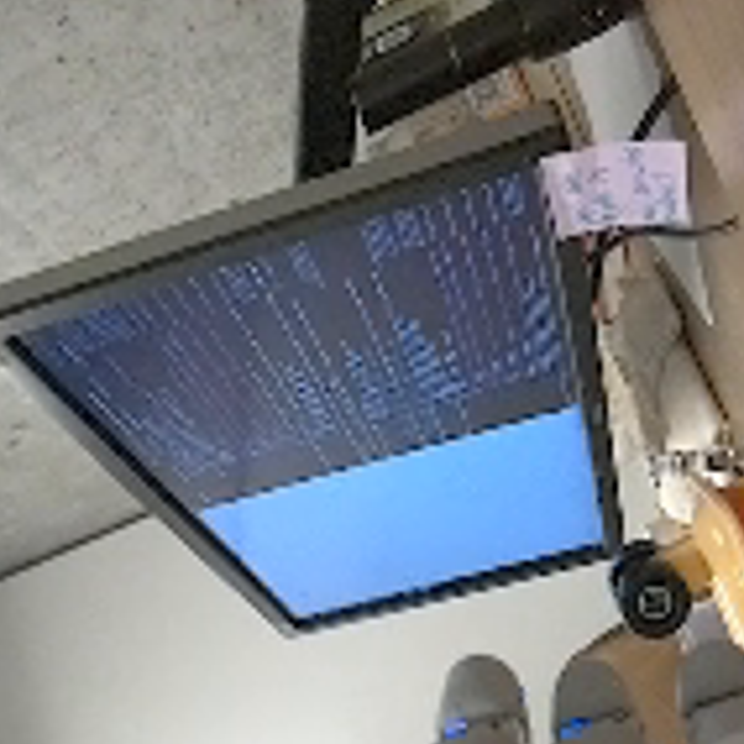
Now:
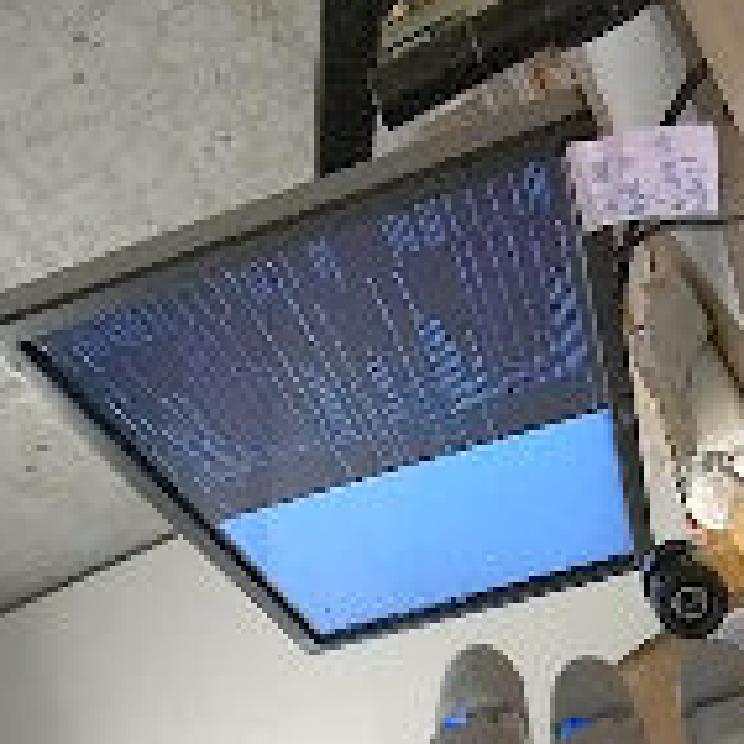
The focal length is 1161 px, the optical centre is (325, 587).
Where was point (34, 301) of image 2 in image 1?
[22, 297]
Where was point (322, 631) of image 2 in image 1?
[299, 615]
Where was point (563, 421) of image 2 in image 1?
[536, 416]
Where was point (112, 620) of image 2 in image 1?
[89, 597]
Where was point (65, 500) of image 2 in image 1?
[43, 476]
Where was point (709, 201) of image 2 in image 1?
[678, 212]
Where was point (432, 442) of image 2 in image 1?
[408, 436]
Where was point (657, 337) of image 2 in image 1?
[632, 333]
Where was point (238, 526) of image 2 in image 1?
[218, 515]
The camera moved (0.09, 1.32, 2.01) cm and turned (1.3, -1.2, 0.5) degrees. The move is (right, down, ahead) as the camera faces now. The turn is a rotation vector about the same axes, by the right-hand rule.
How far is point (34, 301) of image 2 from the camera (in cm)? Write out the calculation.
Match in image 1: (22, 297)
Lens distortion: small, but non-square pixels can throw off triangulation
Depth by eye ≈ 68.7 cm
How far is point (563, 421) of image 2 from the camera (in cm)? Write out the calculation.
Match in image 1: (536, 416)
Lens distortion: small, but non-square pixels can throw off triangulation
Depth by eye ≈ 84.8 cm
